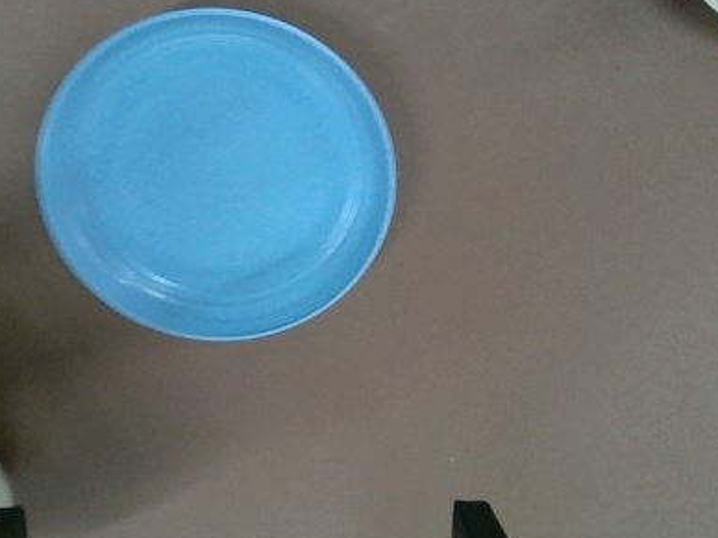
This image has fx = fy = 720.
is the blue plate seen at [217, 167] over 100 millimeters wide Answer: Yes
